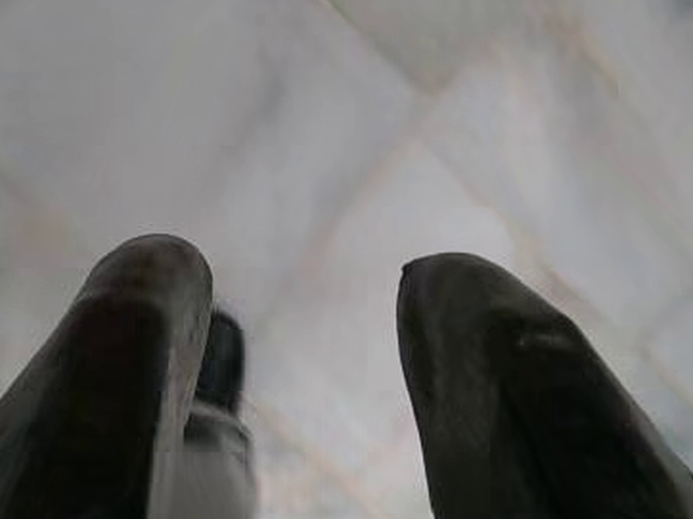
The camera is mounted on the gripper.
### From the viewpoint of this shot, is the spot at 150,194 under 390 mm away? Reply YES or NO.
NO

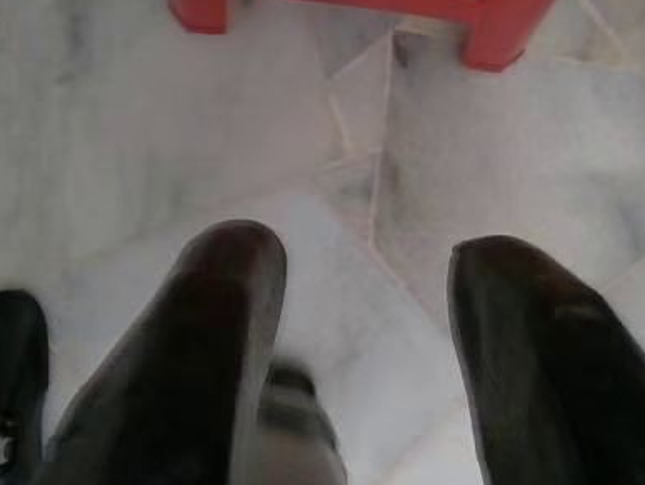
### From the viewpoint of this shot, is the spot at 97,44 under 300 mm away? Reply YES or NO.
NO

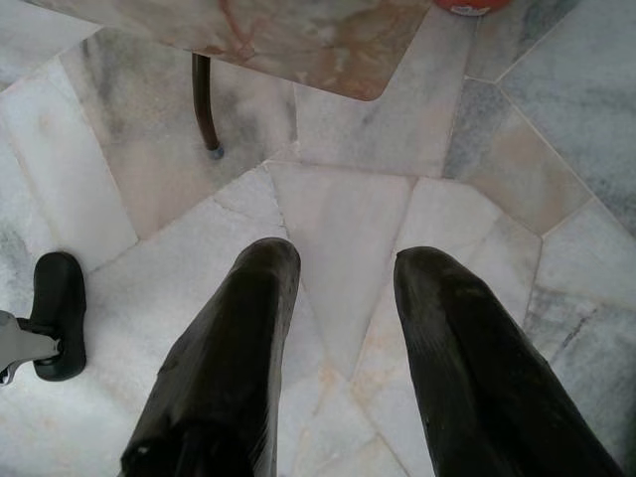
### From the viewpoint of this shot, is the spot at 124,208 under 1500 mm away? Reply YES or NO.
YES

